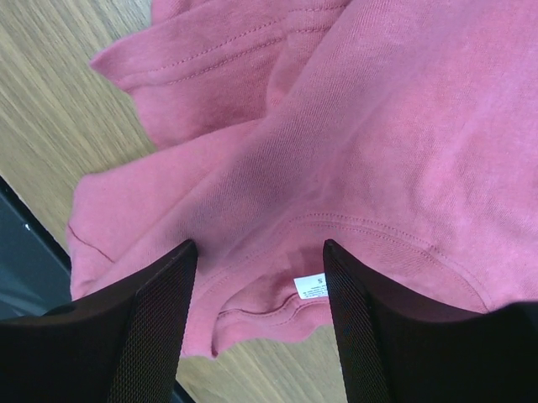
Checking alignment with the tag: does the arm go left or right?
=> Right
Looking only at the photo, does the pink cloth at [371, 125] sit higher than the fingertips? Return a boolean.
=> True
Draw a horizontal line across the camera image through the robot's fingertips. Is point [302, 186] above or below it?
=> Above
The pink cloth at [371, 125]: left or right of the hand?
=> Right
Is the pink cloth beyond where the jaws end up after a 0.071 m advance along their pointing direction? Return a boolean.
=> False
